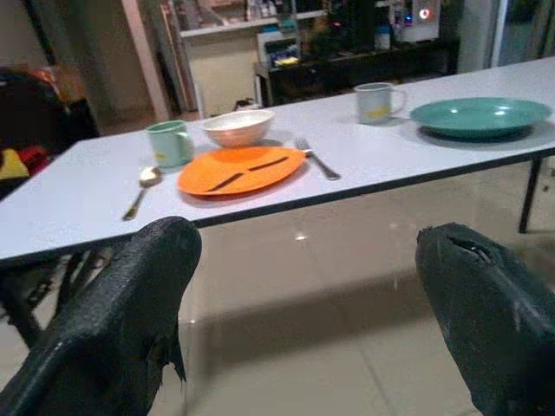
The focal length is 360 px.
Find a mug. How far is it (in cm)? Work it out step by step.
Location: (170, 140)
Endpoints: (152, 149), (189, 137)
Size in pixels = √((189 − 152)² + (149 − 137)²) = 39 px
Physical size ≈ 7.5 cm
Distance = focal length × physical size ÷ size in pixels = 360 × 7.5 ÷ 39 = 69.2 cm
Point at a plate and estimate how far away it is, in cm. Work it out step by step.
Location: (263, 166)
Endpoints: (179, 175), (300, 166)
Size in pixels = √((300 − 179)² + (175 − 166)²) = 121 px
Physical size ≈ 20.7 cm
Distance = focal length × physical size ÷ size in pixels = 360 × 20.7 ÷ 121 = 61.6 cm
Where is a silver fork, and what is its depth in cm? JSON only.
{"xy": [301, 143], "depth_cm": 69.2}
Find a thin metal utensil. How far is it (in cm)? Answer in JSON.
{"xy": [151, 175], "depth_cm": 61.2}
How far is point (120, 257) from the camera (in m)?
0.07
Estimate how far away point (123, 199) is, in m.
0.58
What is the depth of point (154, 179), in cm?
61.4
